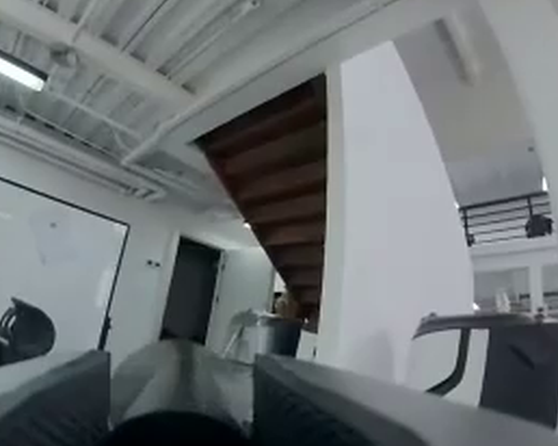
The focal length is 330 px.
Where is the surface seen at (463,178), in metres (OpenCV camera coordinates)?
(3.764, -0.826, 6.545)

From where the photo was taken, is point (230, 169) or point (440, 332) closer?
point (440, 332)

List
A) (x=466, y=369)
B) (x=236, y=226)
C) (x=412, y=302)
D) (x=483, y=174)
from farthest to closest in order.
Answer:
(x=483, y=174) → (x=236, y=226) → (x=412, y=302) → (x=466, y=369)

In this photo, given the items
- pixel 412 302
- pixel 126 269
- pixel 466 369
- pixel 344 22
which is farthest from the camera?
pixel 126 269

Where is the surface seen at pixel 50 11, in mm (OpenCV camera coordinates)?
(-1416, -1407, 1521)

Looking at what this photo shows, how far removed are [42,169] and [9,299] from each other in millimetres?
2082

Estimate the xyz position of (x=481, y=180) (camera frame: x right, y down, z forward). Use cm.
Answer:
(410.1, -76.9, 645.1)

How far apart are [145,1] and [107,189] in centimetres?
232.7

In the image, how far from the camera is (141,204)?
12.015ft

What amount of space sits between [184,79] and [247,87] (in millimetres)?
631

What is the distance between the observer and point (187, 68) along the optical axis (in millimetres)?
2160

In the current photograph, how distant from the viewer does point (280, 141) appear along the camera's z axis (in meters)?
2.55

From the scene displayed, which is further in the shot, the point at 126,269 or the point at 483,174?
the point at 483,174

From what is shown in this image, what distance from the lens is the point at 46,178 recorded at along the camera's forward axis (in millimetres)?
2782

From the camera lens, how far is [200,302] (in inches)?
159.91

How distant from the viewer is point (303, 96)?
211.5 centimetres

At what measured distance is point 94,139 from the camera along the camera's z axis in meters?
3.15

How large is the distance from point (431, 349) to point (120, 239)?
1.71 metres

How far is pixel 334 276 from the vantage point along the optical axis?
139.2 cm

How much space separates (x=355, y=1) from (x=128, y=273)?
3336mm

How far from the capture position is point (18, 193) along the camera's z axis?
54.04 inches

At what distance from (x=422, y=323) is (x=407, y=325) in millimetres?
512

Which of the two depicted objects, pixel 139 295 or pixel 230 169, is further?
pixel 139 295
